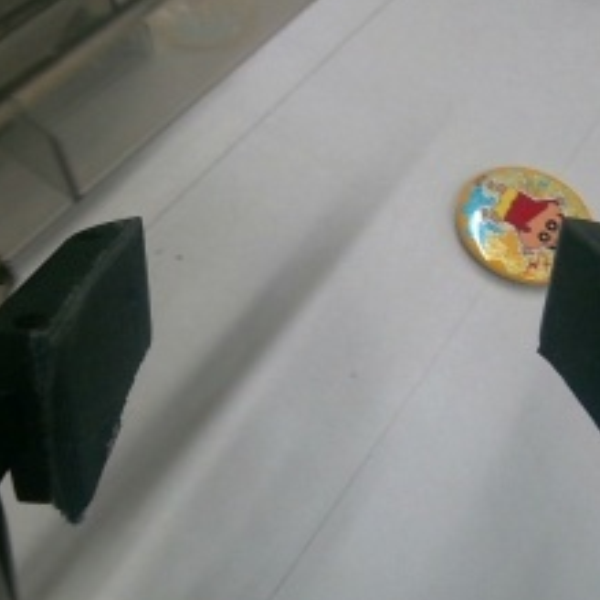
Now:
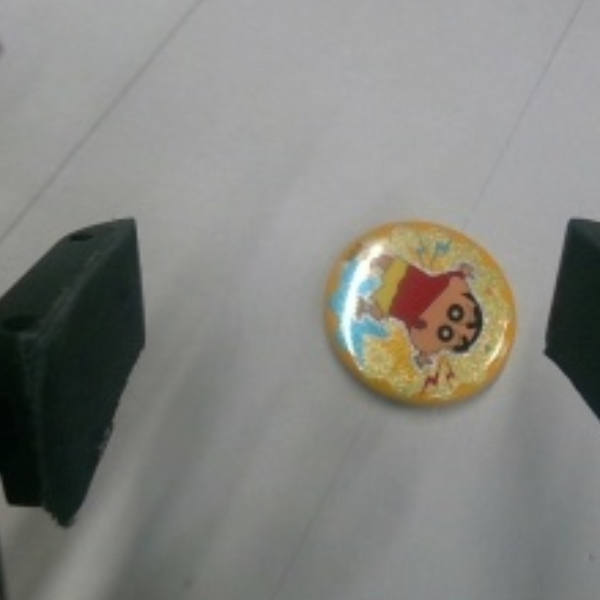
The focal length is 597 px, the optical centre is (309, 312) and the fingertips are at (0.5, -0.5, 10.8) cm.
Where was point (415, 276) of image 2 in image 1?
[523, 199]
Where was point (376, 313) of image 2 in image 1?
[495, 218]
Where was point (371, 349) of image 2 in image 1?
[491, 240]
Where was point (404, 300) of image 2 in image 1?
[515, 212]
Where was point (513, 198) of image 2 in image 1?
[595, 164]
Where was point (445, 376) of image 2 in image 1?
[542, 264]
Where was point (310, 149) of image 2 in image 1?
[450, 114]
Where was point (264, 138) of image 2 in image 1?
[417, 103]
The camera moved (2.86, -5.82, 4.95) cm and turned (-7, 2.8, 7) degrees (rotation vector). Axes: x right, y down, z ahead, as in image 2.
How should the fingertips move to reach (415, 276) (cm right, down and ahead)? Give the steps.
Match in image 1: (523, 199)
Lens distortion: small
Corrected for the turn = (523, 199) rotated by (7, -2.8, -7) degrees = (477, 100)
Disparity in y = 100 - 276 = -176 px
Pixels from centre = 100 - 312 = -212 px
Depth = (focal length * move down - pixels from centre * move ahead) / disparity = (597 * (-5.82) - (-212) * 4.95) / (-176) = (-3474.54 - (-1049.4)) / (-176) = -2425.14 / (-176) = 13.8 cm
Right of the camera = (x - centre x) * depth / focal length = (415 - 309) * 13.8 / 597 = 2.5 cm
Down from the camera = (y - centre y) * depth / focal length = (276 - 312) * 13.8 / 597 = -0.8 cm
From the fingertips = (right, down, depth) - fingertips = (2.5, -0.8, 13.8) - (0.5, -0.5, 10.8) = (2.0, -0.3, 3.0) cm
Between the fingers? no
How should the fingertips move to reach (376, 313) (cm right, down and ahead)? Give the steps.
Match in image 1: (495, 218)
Lens distortion: small
Corrected for the turn = (495, 218) rotated by (7, -2.8, -7) degrees = (451, 123)
Disparity in y = 123 - 313 = -190 px
Pixels from centre = 123 - 312 = -189 px
Depth = (focal length * move down - pixels from centre * move ahead) / disparity = (597 * (-5.82) - (-189) * 4.95) / (-190) = (-3474.54 - (-935.55)) / (-190) = -2538.99 / (-190) = 13.4 cm
Right of the camera = (x - centre x) * depth / focal length = (376 - 309) * 13.4 / 597 = 1.5 cm
Down from the camera = (y - centre y) * depth / focal length = (313 - 312) * 13.4 / 597 = 0.0 cm
From the fingertips = (right, down, depth) - fingertips = (1.5, 0.0, 13.4) - (0.5, -0.5, 10.8) = (1.0, 0.5, 2.6) cm
Between the fingers? no
